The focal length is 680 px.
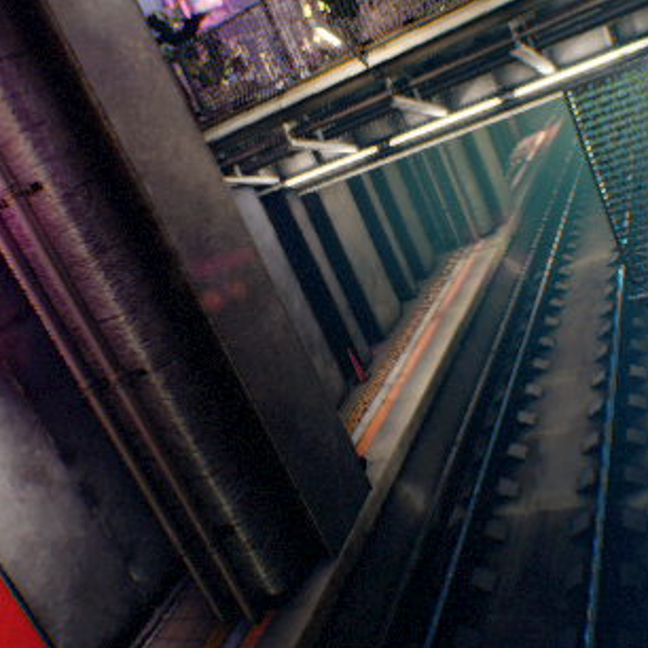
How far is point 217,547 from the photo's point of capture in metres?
9.12

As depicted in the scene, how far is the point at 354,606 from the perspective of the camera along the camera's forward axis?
32.5 feet

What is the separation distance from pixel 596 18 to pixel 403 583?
28.2 feet

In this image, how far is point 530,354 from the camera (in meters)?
15.4

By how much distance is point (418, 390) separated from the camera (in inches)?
531

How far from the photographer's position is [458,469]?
42.7 ft

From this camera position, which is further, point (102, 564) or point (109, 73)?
point (102, 564)

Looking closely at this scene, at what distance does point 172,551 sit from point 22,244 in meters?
5.41

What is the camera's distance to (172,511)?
9307 millimetres

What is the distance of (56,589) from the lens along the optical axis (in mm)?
9343

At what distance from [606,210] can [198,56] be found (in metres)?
6.71

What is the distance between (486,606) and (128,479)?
5.50 metres

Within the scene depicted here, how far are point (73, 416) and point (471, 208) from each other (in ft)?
46.3

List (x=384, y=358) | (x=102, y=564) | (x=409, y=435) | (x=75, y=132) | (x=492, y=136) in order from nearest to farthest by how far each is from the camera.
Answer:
(x=75, y=132)
(x=102, y=564)
(x=409, y=435)
(x=384, y=358)
(x=492, y=136)

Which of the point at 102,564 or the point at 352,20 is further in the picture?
the point at 102,564

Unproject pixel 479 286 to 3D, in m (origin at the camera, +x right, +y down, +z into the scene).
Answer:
(4.03, -1.02, 17.37)

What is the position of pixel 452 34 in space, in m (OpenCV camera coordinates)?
(1.78, -4.03, 9.04)

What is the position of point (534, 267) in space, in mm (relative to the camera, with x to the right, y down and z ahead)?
(6509, -1795, 20654)

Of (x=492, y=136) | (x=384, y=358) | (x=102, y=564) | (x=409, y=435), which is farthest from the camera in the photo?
(x=492, y=136)

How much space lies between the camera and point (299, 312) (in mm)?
13800

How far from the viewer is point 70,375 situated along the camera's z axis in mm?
10127

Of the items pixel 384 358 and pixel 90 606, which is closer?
pixel 90 606

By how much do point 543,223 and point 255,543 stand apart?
17041 millimetres
